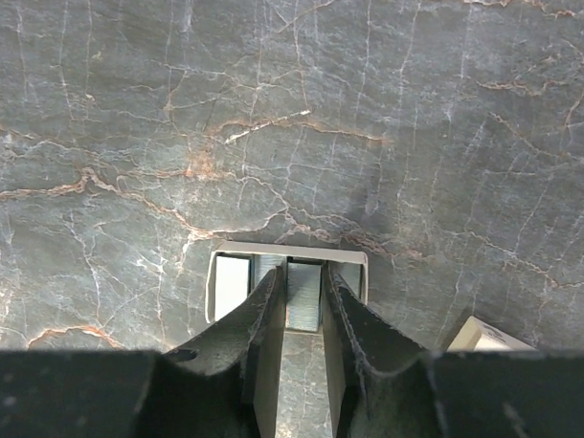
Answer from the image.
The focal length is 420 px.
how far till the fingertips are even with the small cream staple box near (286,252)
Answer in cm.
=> 0.9
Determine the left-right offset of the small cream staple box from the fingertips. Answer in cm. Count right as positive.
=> -0.6
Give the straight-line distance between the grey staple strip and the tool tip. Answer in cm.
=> 1.2
